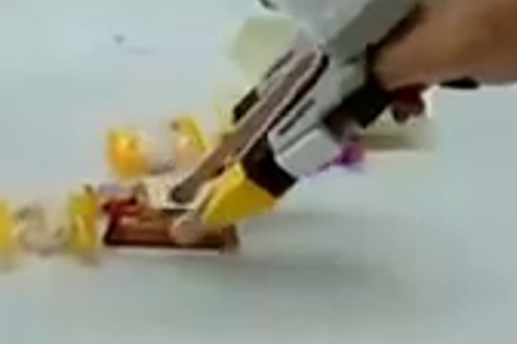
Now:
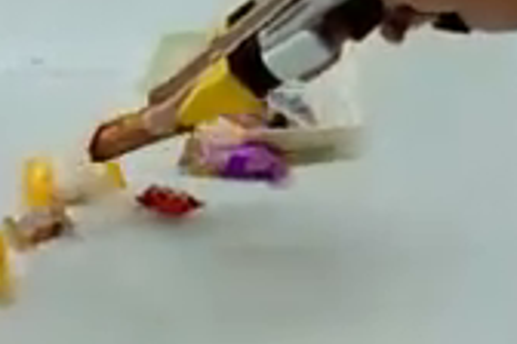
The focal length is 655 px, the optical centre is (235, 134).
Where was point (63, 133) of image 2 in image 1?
[144, 110]
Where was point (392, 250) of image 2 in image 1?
[451, 244]
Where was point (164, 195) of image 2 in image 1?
hidden
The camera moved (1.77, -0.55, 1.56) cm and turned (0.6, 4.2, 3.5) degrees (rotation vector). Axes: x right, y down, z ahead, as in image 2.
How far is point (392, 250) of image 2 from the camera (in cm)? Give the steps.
In image 1: (451, 244)
Lens distortion: too large to triangulate
Estimated depth ≈ 45.9 cm
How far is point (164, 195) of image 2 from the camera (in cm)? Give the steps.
In image 1: hidden, so can't triangulate
Estimated depth ≈ 45.3 cm
